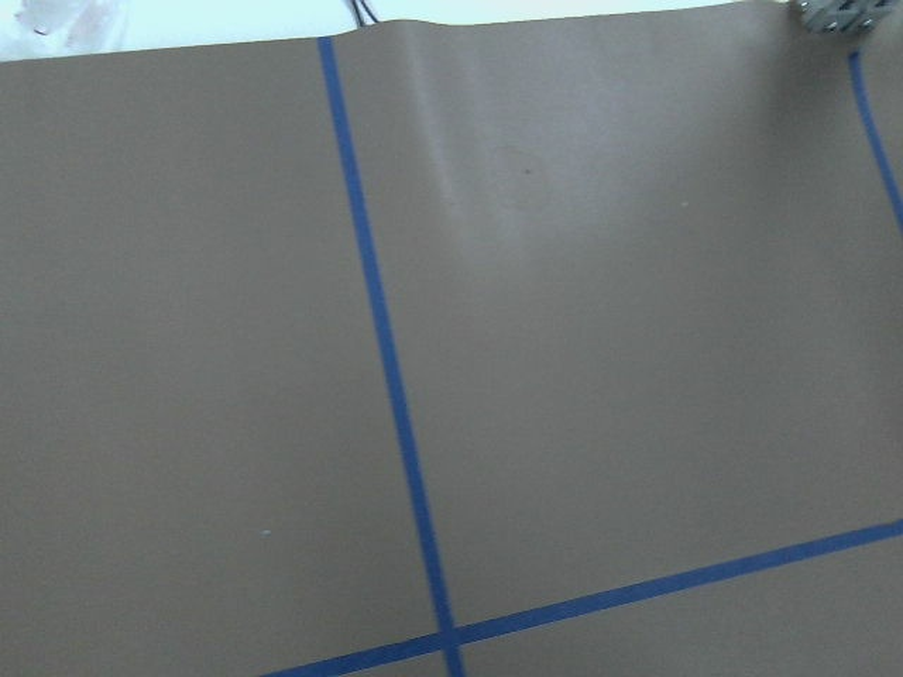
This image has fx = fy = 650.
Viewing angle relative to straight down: 11°
